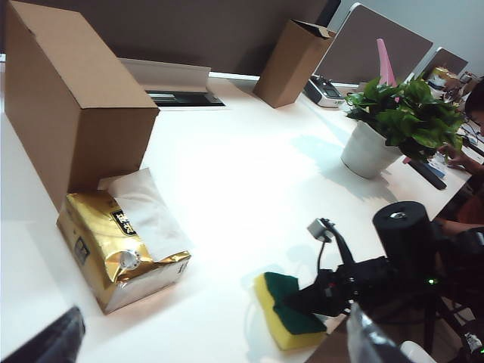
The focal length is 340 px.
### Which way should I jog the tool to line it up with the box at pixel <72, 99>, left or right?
left

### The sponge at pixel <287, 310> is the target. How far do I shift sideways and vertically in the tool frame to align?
right: 6.0 cm, down: 30.3 cm

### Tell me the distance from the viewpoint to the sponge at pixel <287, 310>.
47.1 cm

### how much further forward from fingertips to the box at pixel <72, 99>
28.6 cm

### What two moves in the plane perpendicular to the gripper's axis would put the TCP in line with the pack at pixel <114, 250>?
left: 13.8 cm, down: 16.6 cm

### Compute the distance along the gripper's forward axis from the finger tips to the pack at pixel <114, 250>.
22.5 cm

